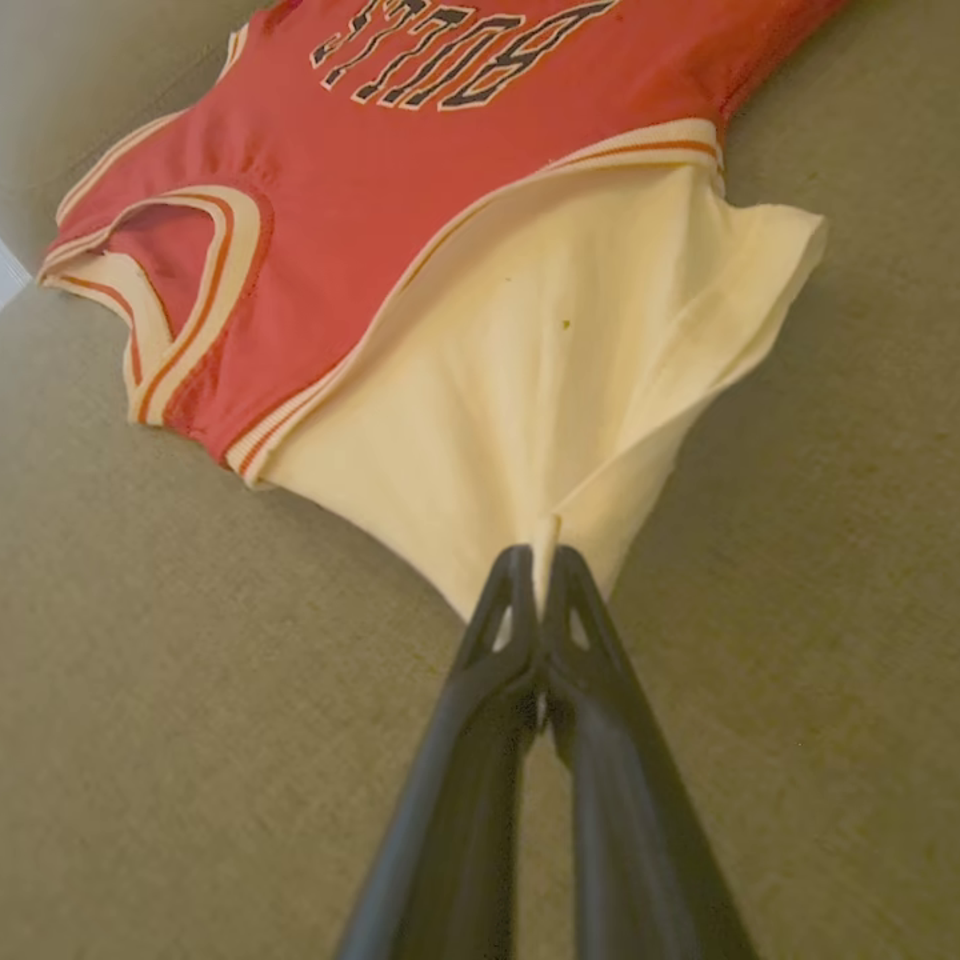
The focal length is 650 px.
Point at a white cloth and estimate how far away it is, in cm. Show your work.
Pixel: (594, 308)
Edge pixels: (412, 563), (689, 166)
Size in pixels = sqrt((689 - 412)^2 + (563 - 166)^2) = 484 px
Physical size: about 12.9 cm
Distance from the camera = focal length * physical size / size in pixels = 650 * 12.9 / 484 = 17.3 cm
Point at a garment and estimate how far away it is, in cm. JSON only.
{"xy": [392, 111], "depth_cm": 24.8}
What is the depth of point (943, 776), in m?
0.132
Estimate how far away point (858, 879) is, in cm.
12.8
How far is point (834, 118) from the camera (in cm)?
19.4
